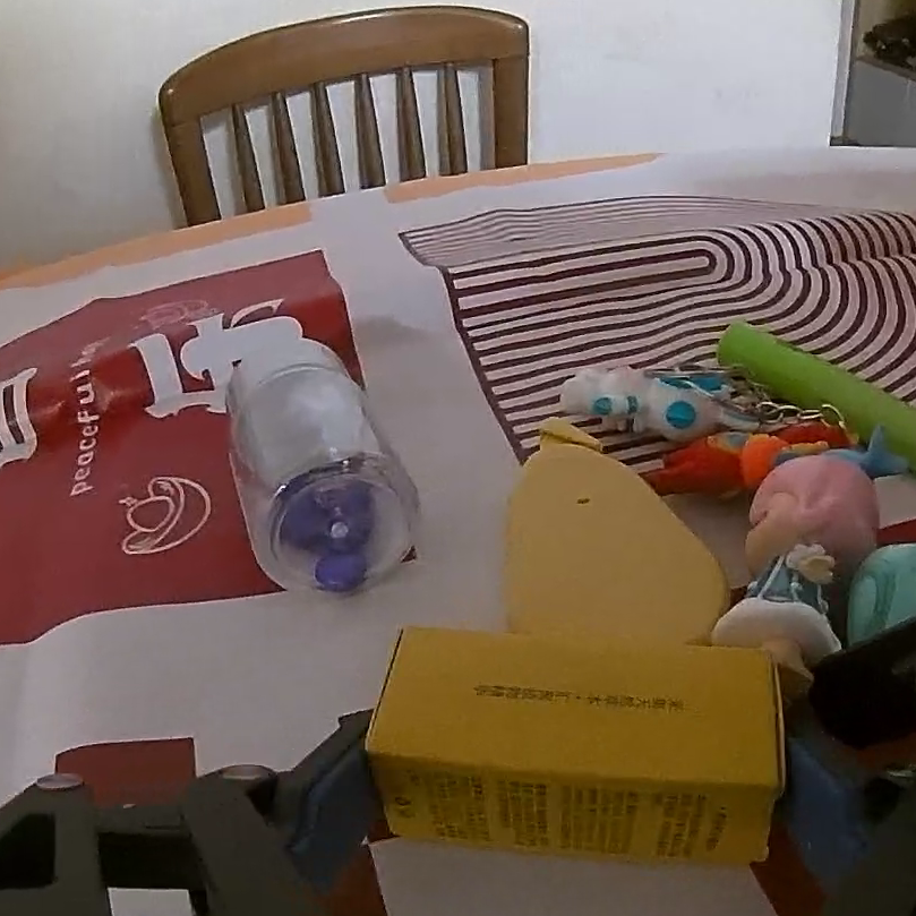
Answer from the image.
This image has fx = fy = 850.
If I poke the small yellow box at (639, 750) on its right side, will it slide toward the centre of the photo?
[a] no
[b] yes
b

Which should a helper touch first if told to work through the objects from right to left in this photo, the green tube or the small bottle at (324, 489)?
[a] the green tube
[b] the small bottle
a

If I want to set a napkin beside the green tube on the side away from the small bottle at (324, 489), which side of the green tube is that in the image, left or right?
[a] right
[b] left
a

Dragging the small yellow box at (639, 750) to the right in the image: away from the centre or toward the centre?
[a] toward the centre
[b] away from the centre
b

